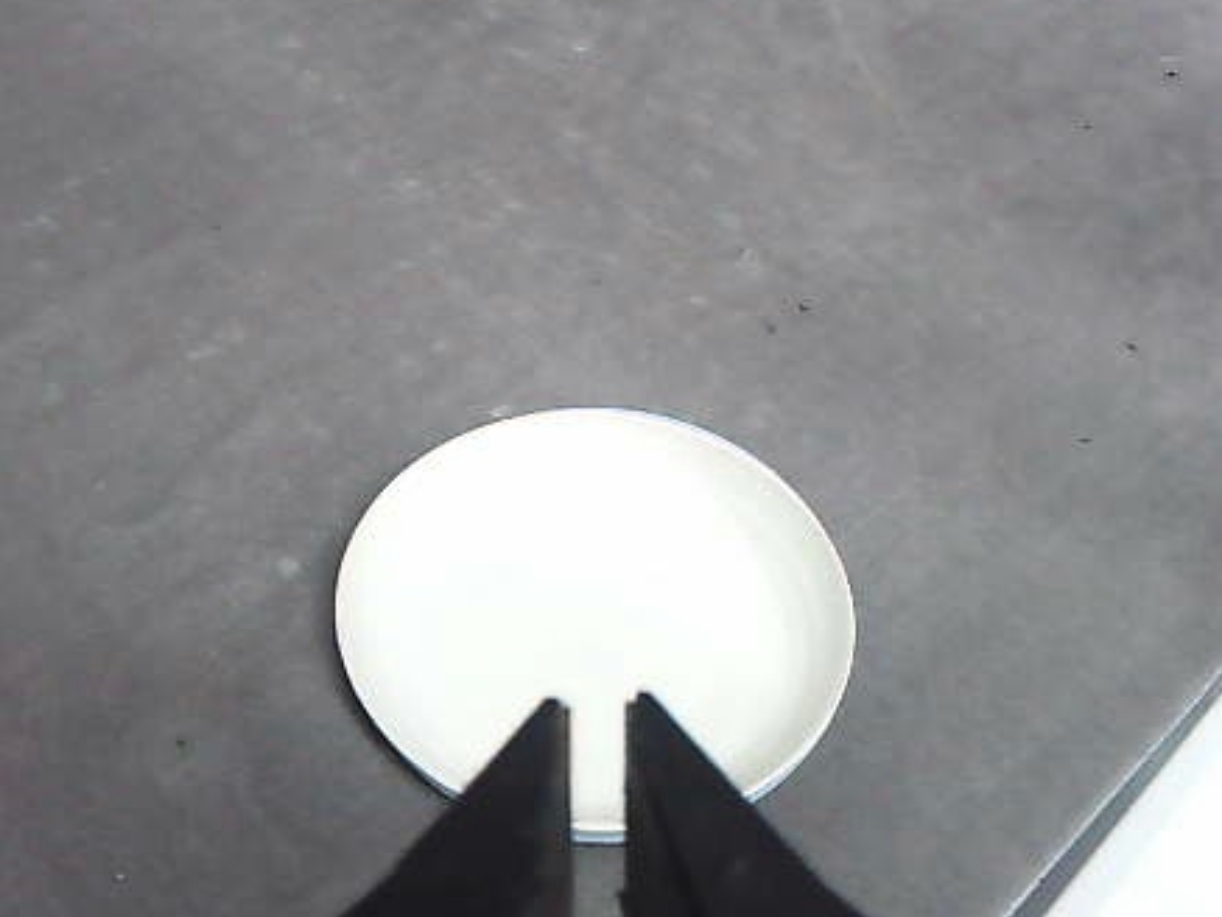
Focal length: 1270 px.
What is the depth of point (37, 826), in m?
0.457
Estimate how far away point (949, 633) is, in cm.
52.7
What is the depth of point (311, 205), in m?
0.681
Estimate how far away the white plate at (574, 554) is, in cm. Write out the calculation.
Real span ≈ 20.3 cm
Opposite edges: (358, 696), (829, 542)
Span in pixels = sqrt((829 - 358)^2 + (696 - 542)^2) = 496 px
Distance from the camera = focal length * real span / span in pixels = 1270 * 20.3 / 496 = 52.0 cm
